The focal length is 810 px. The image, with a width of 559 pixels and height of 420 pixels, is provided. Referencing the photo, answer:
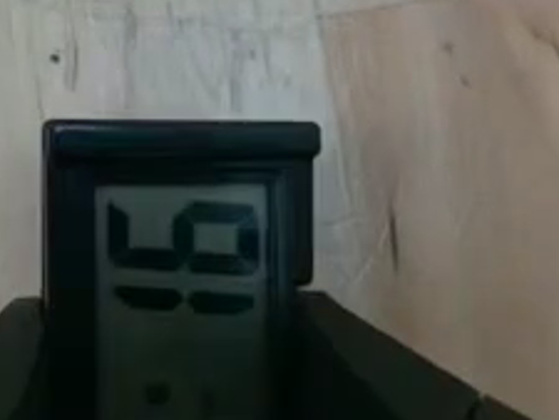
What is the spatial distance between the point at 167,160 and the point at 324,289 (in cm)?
2.9

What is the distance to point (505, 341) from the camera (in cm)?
11.2

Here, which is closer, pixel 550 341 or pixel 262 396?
pixel 262 396

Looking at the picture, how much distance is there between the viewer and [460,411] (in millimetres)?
78

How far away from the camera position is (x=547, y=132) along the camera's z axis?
113mm

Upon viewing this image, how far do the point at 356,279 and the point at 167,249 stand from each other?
28 mm

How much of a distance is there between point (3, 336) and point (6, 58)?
37 mm

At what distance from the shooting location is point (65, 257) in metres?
0.087

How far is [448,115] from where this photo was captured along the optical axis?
110mm

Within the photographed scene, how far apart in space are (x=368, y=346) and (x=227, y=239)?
19mm

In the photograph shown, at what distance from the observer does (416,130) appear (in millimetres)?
110

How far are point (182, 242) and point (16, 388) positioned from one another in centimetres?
2.6

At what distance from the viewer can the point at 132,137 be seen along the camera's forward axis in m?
0.089

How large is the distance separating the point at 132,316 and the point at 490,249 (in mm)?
49

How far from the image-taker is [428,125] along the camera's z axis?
11.0 cm

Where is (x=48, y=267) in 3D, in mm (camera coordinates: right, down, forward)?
(-26, 6, 87)

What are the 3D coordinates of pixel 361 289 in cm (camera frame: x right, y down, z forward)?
(1.0, 1.0, 10.8)

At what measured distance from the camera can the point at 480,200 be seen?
0.111 meters

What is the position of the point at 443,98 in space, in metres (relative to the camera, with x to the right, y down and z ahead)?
(0.020, -0.015, 0.110)
